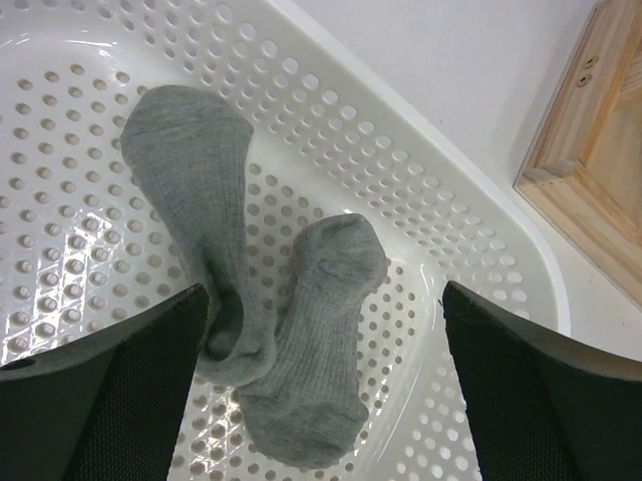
Operator: where's the grey sock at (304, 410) relative to the fingertips? xyz in cm, axes x right, y down, z forward
Robot: -1.1, 7.9, 7.8
